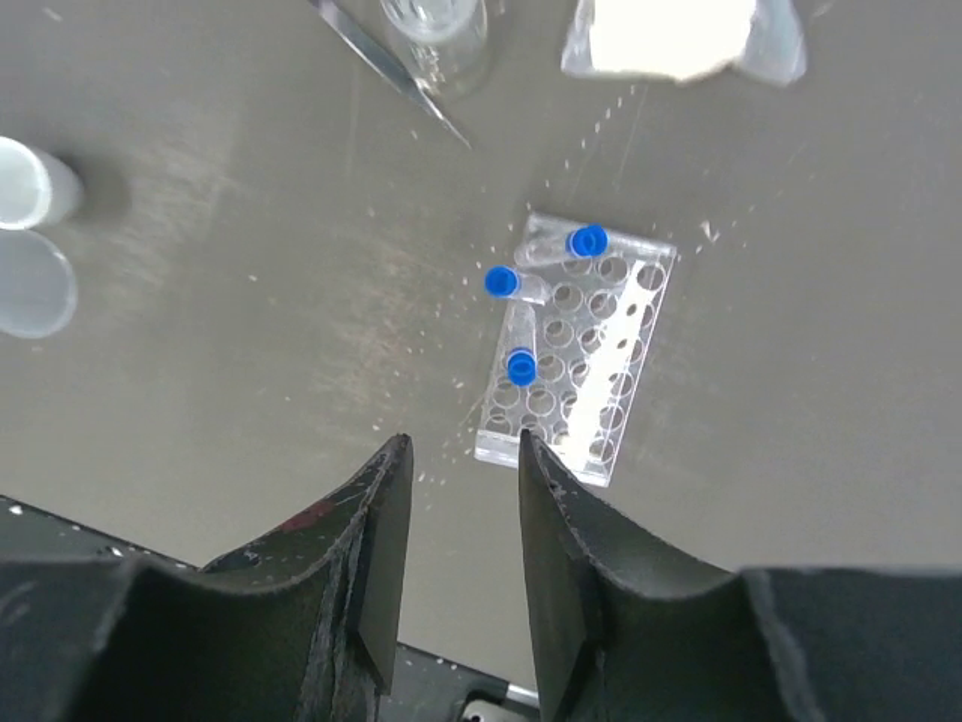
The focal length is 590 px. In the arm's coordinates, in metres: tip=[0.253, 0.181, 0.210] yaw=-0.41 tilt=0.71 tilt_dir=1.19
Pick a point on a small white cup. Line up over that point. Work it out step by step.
Small white cup: pixel (41, 191)
Where the gripper would land: (480, 347)
Gap right in the image ≈ -0.222 m
Gap up in the image ≈ 0.082 m
Image right, in the arm's axes = (cos(yaw), sin(yaw)) = (cos(-0.41), sin(-0.41)) = (0.917, -0.399)
Image up, in the arm's axes = (-sin(yaw), cos(yaw)) = (0.399, 0.917)
Move = gap right × image right + gap up × image up = -0.222 × (0.917, -0.399) + 0.082 × (0.399, 0.917) = (-0.171, 0.164) m
Goal = tip + move = (0.253, 0.181) + (-0.171, 0.164) = (0.082, 0.345) m
Length of the move = √((-0.171)² + 0.164²) = 0.237 m
Already lined up (within 0.02 m)? 0.237 ≥ 0.02, so no
